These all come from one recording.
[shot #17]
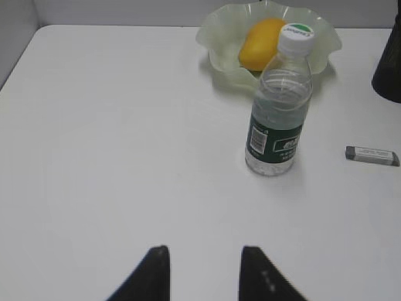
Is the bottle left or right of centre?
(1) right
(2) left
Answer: 1
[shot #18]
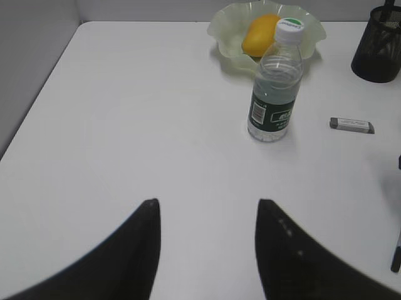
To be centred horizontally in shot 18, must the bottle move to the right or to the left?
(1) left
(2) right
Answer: 1
